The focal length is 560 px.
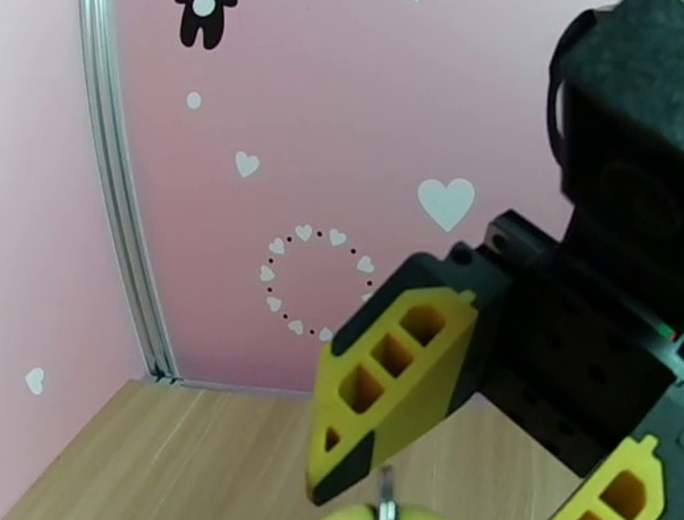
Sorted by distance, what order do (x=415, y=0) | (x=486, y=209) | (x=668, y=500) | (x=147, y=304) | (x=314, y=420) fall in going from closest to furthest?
(x=668, y=500) < (x=314, y=420) < (x=415, y=0) < (x=486, y=209) < (x=147, y=304)

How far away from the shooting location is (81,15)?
69.2 centimetres

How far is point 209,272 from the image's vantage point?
812 millimetres

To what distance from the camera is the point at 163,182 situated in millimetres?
781

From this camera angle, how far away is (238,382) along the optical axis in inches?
34.30

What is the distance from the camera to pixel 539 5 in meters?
0.557

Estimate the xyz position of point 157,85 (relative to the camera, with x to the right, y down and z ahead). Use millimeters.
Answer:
(-265, -246, 729)

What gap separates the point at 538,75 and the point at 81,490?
738 millimetres

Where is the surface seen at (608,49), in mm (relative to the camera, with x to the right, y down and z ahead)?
(44, -35, 80)

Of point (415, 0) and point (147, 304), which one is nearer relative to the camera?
point (415, 0)

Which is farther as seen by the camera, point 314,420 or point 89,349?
point 89,349

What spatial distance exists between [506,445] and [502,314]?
491 millimetres

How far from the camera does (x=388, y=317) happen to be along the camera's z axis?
147mm

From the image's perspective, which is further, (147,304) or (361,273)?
(147,304)

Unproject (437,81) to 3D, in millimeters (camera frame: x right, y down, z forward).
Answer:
(111, -211, 627)

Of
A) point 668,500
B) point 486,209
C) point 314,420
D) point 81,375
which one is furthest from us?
point 81,375

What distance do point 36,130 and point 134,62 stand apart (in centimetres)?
17.8

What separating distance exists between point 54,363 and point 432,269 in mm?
678

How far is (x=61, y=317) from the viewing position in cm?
69.0

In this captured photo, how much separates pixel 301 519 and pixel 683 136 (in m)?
0.542

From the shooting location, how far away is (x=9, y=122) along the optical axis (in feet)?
1.933

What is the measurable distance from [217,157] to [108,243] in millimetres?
224

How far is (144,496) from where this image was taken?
22.20 inches
